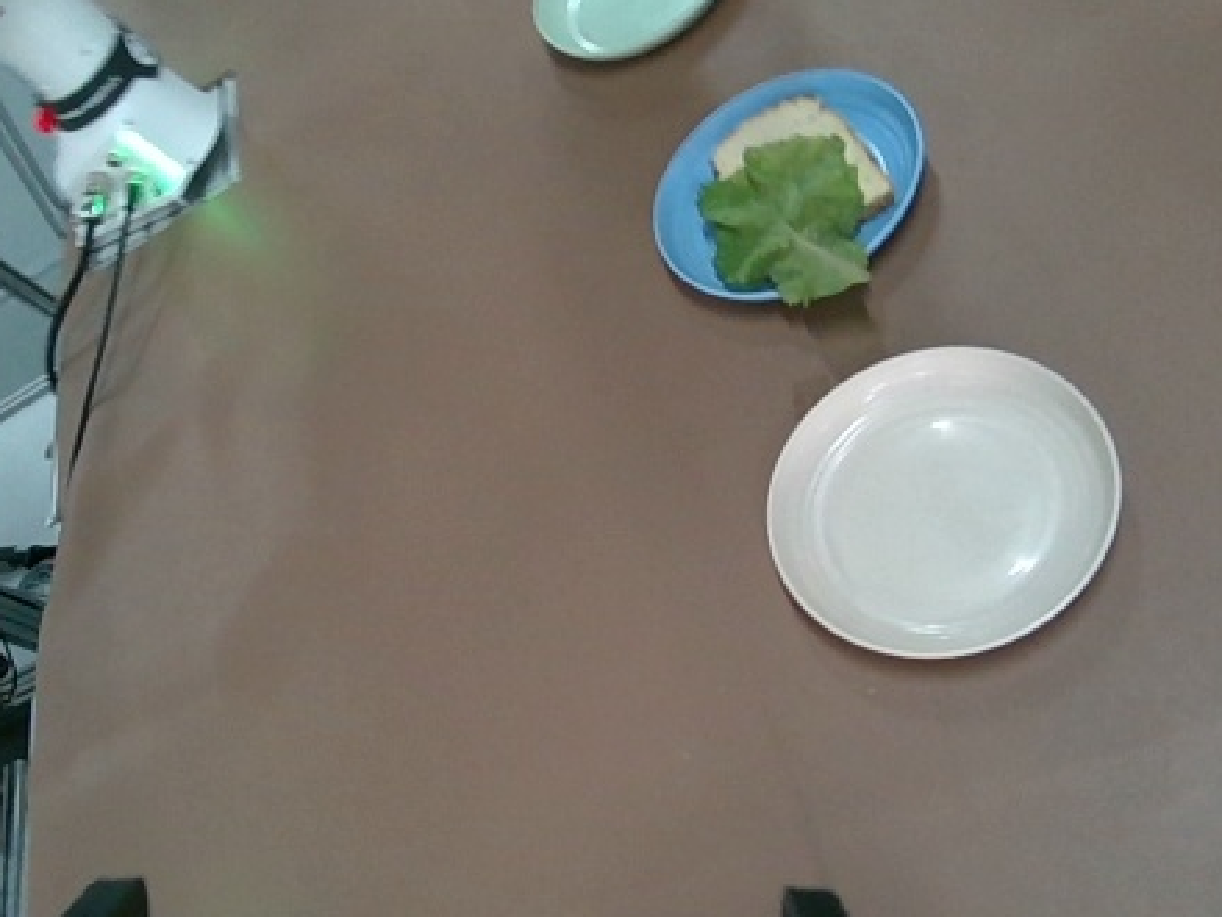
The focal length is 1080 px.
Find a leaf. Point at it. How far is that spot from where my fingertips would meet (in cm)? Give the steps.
Where the fingertips would meet: pixel (474, 913), depth ≈ 16.4 cm
Leaf: pixel (781, 218), depth ≈ 74.7 cm
Forward = object depth - fingertip depth = 74.7 - 16.4 = 58.3 cm
Right of the fingertips ≈ 17.5 cm
Down from the fingertips ≈ -27.1 cm
Straight-line distance = √(forward² + right² + down²) = √(58.3² + 17.5² + (-27.1)²) = 66.6 cm
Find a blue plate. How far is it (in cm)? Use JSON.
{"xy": [867, 101], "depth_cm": 77.5}
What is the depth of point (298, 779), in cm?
79.5
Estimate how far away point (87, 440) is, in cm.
110.5
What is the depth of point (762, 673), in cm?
65.5
